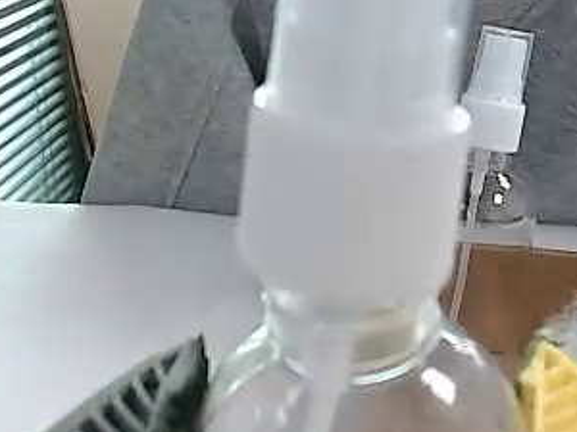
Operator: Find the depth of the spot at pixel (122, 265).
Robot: 43.0 centimeters
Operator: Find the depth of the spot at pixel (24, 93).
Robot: 108.2 centimeters
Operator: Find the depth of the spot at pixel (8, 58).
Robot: 104.2 centimeters
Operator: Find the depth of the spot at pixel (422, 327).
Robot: 10.0 centimeters
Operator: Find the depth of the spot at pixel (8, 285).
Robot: 41.5 centimeters
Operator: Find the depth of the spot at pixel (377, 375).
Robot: 9.8 centimeters
